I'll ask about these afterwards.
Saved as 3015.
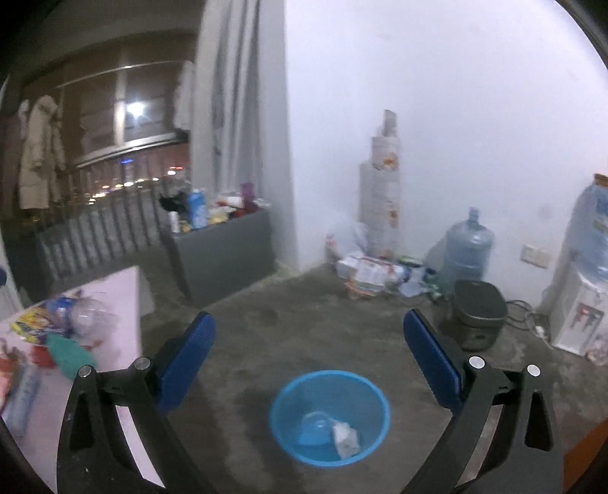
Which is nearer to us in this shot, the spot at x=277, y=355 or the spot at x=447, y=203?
The spot at x=277, y=355
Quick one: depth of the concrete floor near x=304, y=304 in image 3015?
1.26 m
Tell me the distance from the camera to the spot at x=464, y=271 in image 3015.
1.07 m
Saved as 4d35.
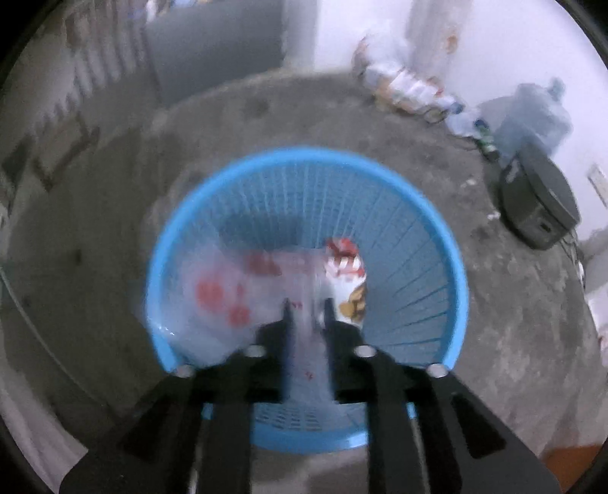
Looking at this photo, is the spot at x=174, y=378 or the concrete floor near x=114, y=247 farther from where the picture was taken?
The concrete floor near x=114, y=247
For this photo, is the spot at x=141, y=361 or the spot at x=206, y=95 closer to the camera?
The spot at x=141, y=361
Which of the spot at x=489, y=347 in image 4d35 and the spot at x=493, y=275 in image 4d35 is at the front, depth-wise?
The spot at x=489, y=347 in image 4d35
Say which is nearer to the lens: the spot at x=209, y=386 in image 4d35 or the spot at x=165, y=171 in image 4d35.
The spot at x=209, y=386 in image 4d35
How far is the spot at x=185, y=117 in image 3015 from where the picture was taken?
1.47 m
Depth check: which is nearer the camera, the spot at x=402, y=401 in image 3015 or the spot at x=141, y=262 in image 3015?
The spot at x=402, y=401 in image 3015
